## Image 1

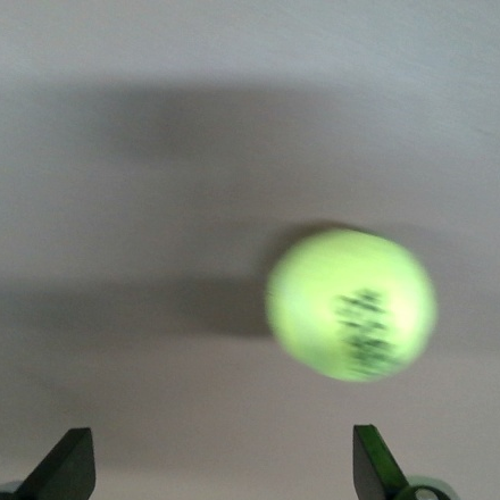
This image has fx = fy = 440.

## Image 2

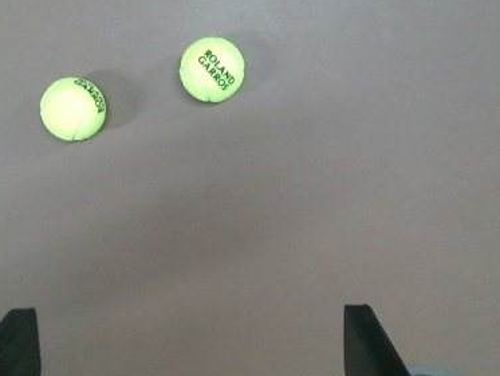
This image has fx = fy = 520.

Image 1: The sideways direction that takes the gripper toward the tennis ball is right.
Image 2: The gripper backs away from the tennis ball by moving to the right.
